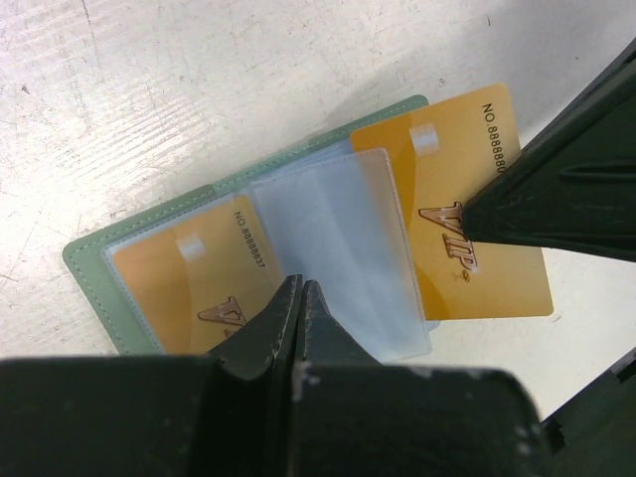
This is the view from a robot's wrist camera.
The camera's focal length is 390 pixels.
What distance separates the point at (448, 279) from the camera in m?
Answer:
0.150 metres.
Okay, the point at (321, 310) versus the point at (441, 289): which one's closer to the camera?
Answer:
The point at (321, 310).
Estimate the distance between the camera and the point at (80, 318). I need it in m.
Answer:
0.147 metres.
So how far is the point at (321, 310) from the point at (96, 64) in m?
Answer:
0.117 metres.
